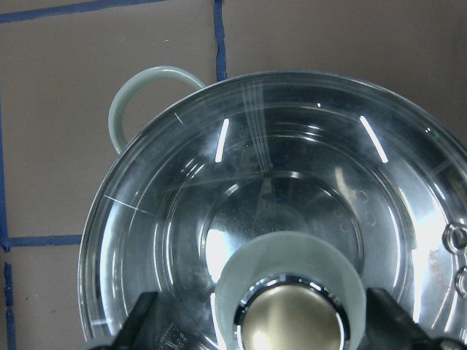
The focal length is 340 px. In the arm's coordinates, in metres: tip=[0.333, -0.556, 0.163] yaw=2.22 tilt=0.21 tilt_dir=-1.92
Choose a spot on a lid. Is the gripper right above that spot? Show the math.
Lid: pixel (192, 205)
Spot straight below the gripper: (259, 297)
Error right in the image ≈ -0.057 m
Error up in the image ≈ 0.041 m
Image right, in the arm's axes = (cos(yaw), sin(yaw)) = (cos(2.22), sin(2.22)) = (-0.605, 0.797)
Image up, in the arm's axes = (-sin(yaw), cos(yaw)) = (-0.797, -0.605)
Move = error right × image right + error up × image up = -0.057 × (-0.605, 0.797) + 0.041 × (-0.797, -0.605) = (0.002, -0.070) m
Target = tip + move = (0.333, -0.556) + (0.002, -0.070) = (0.335, -0.626) m
Distance to move = √(0.002² + (-0.070)²) = 0.070 m
Lined up (within 0.02 m)? 0.070 ≥ 0.02, so no
